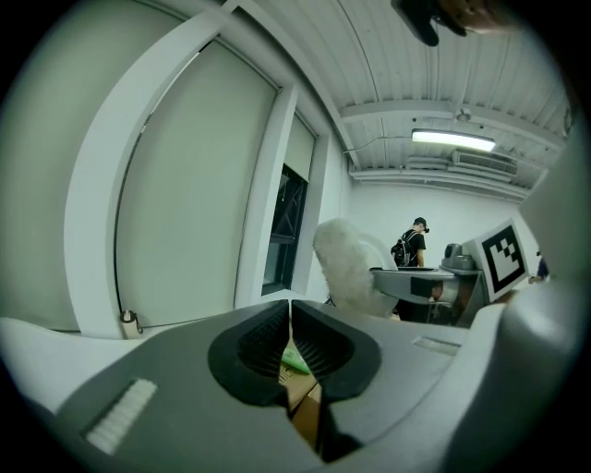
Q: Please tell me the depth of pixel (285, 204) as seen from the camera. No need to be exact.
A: 1.8 m.
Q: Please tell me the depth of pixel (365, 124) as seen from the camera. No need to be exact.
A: 1.6 m.
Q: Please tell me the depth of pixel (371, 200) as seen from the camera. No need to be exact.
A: 2.6 m.
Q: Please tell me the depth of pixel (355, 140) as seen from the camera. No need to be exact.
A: 2.0 m.
